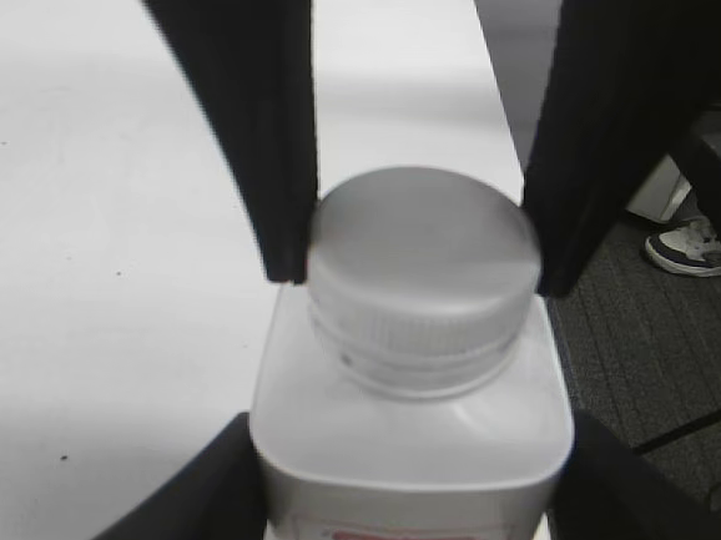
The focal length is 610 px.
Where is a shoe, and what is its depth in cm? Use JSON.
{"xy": [694, 245], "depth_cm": 127.8}
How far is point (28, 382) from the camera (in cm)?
21.1
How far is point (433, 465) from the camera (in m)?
0.10
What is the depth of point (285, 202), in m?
0.08
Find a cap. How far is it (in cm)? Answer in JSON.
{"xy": [425, 268], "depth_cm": 9.2}
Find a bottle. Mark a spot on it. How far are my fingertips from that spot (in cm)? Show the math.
Where the fingertips would meet: at (413, 460), depth ≈ 12.0 cm
Bottle: at (412, 424), depth ≈ 9.9 cm
Ahead = object depth − fingertip depth = 9.9 − 12.0 = -2.1 cm
Right of the fingertips ≈ -0.1 cm
Down from the fingertips ≈ -1.2 cm
Straight-line distance = √(ahead² + right² + down²) = √((-2.1)² + (-0.1)² + (-1.2)²) = 2.4 cm
